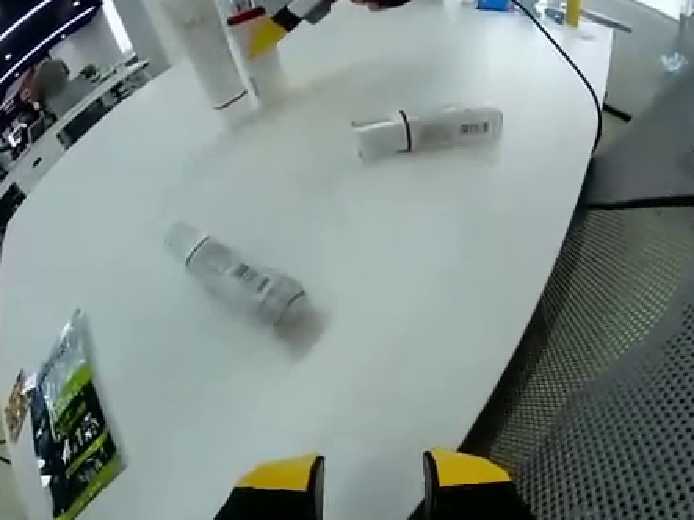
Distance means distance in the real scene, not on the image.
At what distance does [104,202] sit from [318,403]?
1.287ft

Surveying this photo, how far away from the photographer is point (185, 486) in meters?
0.13

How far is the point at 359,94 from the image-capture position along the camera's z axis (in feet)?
1.11

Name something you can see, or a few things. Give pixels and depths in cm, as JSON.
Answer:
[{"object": "tube", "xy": [209, 47], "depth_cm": 27.3}]

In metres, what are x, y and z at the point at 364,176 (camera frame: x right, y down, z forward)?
(0.012, -0.063, 0.244)

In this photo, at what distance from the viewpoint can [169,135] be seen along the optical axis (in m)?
0.41

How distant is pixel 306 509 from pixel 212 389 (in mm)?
115

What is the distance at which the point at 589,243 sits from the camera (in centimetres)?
17.7

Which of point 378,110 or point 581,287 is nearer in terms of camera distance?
point 581,287

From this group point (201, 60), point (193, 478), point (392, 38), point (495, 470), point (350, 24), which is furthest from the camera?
point (350, 24)

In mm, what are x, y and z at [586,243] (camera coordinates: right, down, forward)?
(158, -16, 178)

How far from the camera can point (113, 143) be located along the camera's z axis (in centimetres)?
50.1

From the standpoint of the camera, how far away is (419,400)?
0.457 feet

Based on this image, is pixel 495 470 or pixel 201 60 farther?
pixel 201 60

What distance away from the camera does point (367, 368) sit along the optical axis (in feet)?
0.51

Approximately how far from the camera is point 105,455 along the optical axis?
0.14m

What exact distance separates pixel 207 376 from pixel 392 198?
0.536ft

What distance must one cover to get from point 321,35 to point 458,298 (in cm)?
66.5
